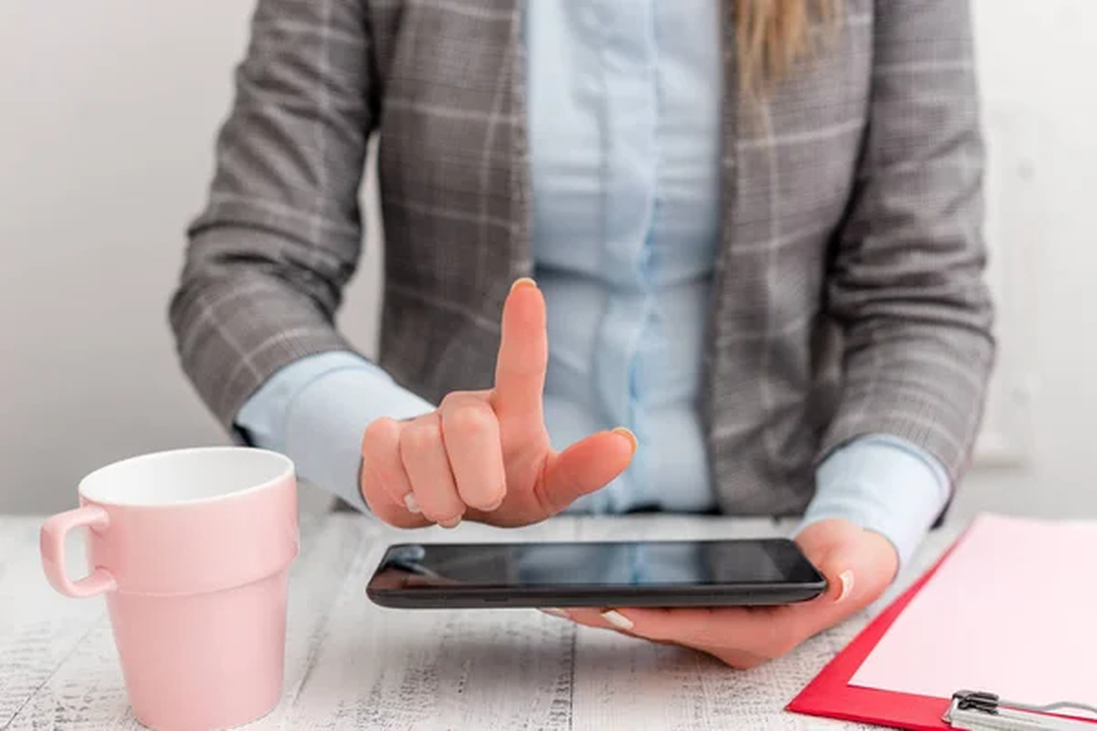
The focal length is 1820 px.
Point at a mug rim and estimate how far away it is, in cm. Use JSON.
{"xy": [183, 454], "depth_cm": 73.9}
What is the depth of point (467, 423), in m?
0.701
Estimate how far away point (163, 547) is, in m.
0.667
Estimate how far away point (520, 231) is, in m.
1.007
